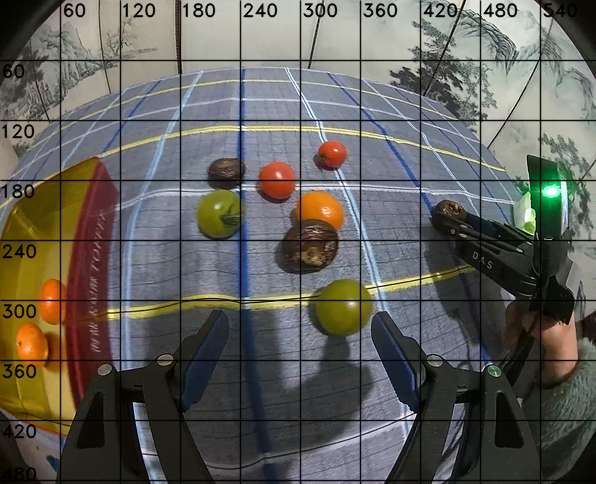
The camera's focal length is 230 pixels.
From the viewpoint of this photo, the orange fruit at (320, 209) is 16.5 centimeters away.
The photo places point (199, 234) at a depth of 17.0 centimeters.
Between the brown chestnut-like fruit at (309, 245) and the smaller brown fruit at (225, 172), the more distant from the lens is the smaller brown fruit.
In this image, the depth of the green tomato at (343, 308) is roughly 12.9 centimeters.
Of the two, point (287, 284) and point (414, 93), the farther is point (414, 93).
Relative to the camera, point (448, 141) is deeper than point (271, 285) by 19.7 centimeters.
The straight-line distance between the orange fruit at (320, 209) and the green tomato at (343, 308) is 7.4 centimeters.
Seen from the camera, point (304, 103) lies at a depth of 31.7 centimeters.
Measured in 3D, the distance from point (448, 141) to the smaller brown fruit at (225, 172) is 44.2 centimeters.
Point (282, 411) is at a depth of 11.9 centimeters.
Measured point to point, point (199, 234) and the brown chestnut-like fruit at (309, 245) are 9.0 centimeters apart.
